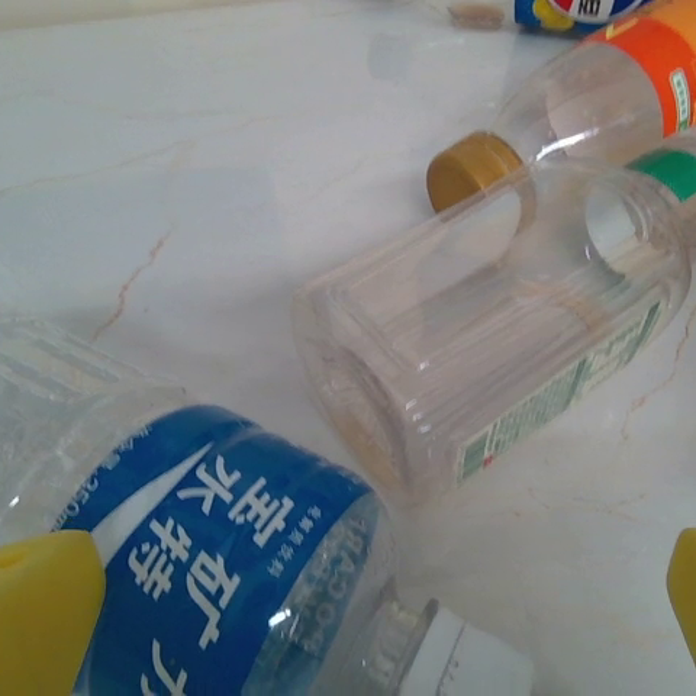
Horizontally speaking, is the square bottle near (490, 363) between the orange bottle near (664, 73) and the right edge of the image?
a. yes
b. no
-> b.
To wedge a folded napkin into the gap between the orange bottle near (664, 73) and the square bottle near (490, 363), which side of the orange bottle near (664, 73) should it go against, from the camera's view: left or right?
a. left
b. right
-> a.
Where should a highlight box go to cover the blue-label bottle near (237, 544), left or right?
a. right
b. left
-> b.
